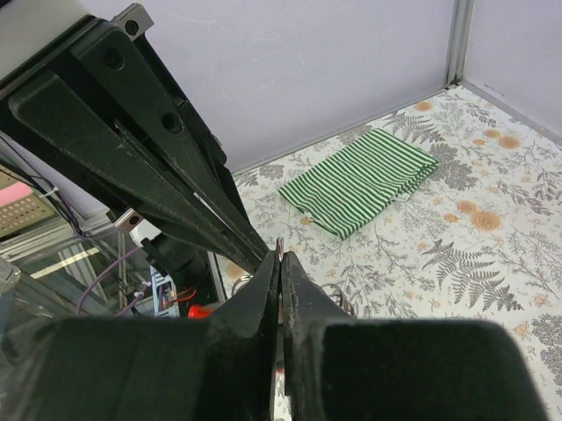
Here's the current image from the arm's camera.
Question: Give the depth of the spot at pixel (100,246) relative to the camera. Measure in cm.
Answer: I'd say 81.3 cm.

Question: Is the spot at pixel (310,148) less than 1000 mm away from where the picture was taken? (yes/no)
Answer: yes

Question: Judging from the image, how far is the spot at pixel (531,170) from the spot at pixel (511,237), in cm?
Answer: Straight line: 17.1 cm.

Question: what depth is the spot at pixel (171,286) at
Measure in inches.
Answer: I'd estimate 25.6 in.

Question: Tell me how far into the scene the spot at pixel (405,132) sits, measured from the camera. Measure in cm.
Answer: Estimated at 78.5 cm.

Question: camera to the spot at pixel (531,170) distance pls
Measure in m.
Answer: Approximately 0.642 m.

